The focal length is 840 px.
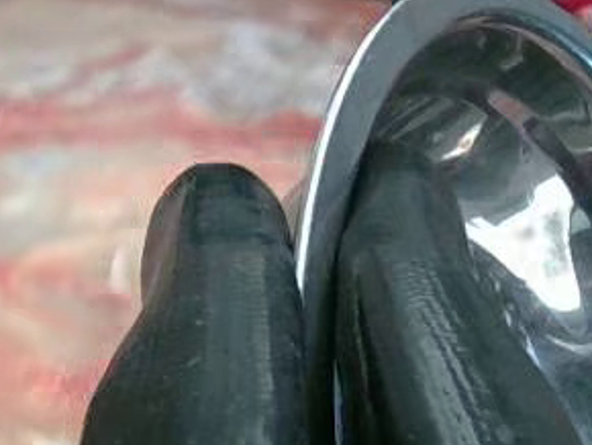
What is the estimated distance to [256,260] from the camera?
73 mm

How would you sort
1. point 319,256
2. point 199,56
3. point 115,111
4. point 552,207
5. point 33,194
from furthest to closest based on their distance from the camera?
point 199,56
point 115,111
point 33,194
point 552,207
point 319,256

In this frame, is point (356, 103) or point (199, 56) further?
point (199, 56)

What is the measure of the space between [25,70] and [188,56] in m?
0.12

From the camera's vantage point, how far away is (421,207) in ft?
0.28

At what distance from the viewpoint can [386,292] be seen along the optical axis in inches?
2.80

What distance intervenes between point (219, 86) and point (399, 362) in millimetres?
494

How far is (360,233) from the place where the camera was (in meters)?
0.08

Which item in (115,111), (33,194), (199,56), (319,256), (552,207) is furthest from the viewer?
(199,56)

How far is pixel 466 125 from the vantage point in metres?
0.17

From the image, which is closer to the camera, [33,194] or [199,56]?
[33,194]

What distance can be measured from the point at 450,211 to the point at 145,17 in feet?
1.92

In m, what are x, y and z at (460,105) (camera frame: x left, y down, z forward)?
(-0.032, -0.023, 0.161)

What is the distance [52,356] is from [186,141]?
0.639ft

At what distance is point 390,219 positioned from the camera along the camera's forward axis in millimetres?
82

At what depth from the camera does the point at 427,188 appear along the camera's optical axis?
0.288ft

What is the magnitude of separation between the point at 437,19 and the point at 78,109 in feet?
1.26

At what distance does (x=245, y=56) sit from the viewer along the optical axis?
60.6cm

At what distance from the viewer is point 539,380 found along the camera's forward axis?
6.7 centimetres

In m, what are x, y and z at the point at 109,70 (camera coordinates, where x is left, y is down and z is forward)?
(0.123, -0.100, 0.529)

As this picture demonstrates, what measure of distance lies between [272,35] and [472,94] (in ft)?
1.71

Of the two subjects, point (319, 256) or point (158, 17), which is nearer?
point (319, 256)

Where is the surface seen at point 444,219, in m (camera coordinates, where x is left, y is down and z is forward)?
(-0.014, 0.000, 0.083)
